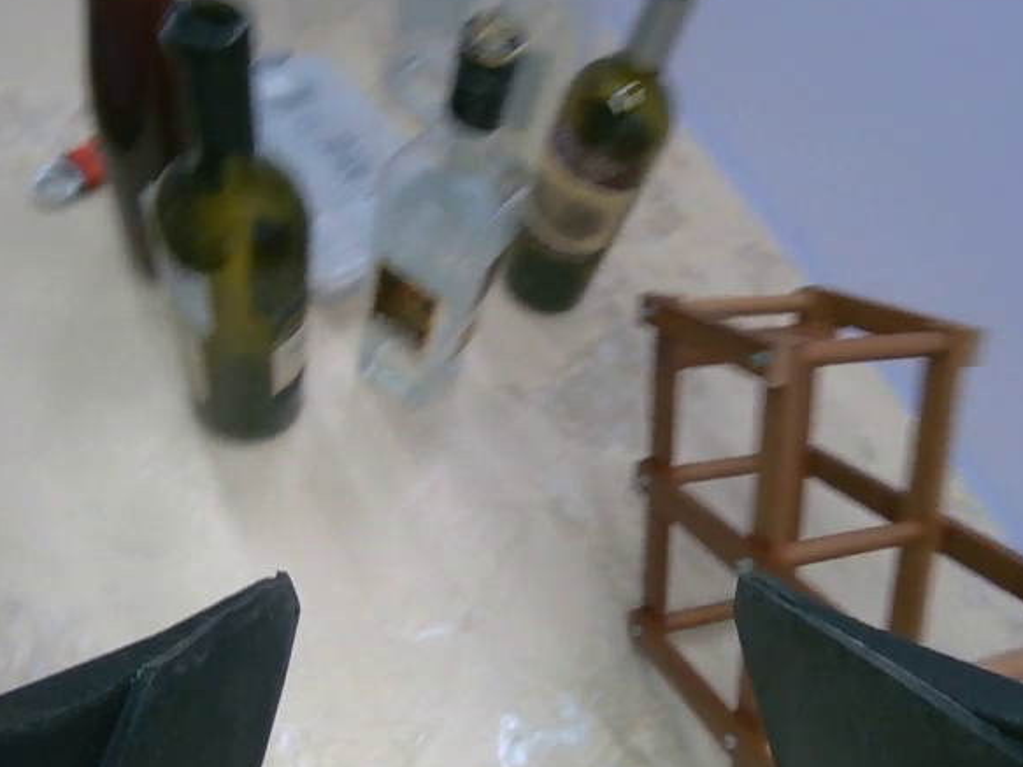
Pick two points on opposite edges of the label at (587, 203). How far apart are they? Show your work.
Real span ≈ 6.4 cm
Opposite edges: (539, 179), (622, 220)
Span in the image = √((622 - 539)² + (220 - 179)²) = 93 px
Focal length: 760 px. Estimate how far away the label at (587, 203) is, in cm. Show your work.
Distance from the camera = focal length · real span / span in the image = 760 · 6.4 / 93 = 52.3 cm
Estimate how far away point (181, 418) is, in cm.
50.3
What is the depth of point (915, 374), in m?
0.683
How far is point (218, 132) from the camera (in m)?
0.307
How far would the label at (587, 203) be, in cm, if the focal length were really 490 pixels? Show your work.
Distance from the camera = focal length · real span / span in the image = 490 · 6.4 / 93 = 33.7 cm
